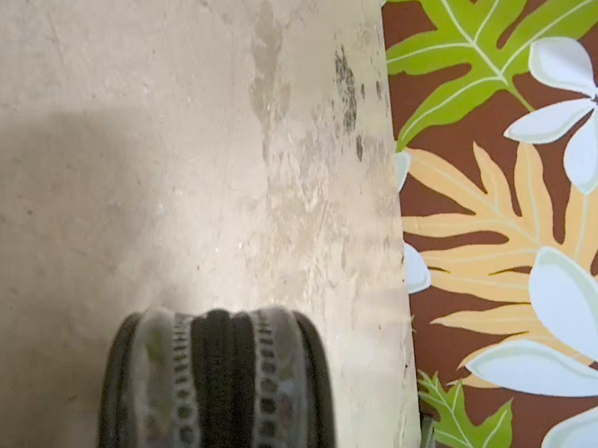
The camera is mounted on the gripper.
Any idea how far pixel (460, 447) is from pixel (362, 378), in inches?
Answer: 14.0 inches
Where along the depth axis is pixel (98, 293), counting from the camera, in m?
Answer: 0.113 meters
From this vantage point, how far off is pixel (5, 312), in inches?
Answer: 3.5 inches
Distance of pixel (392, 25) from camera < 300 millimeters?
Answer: no
